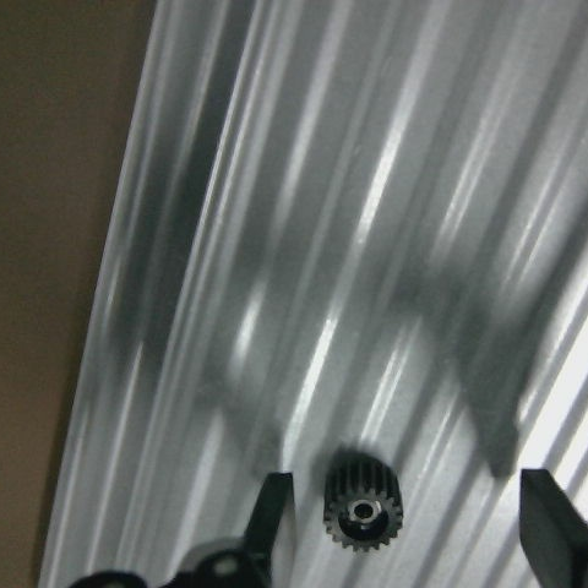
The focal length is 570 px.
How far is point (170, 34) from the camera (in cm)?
12.6
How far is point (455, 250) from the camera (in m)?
0.140
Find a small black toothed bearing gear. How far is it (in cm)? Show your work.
Location: (363, 513)
Opposite edges: (363, 455), (363, 550)
Apparent size = 550 - 455 = 95 px
Actual size ~ 2.5 cm
Distance from the camera = focal length * actual size / apparent size = 570 * 2.5 / 95 = 15.0 cm
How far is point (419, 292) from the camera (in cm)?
14.3
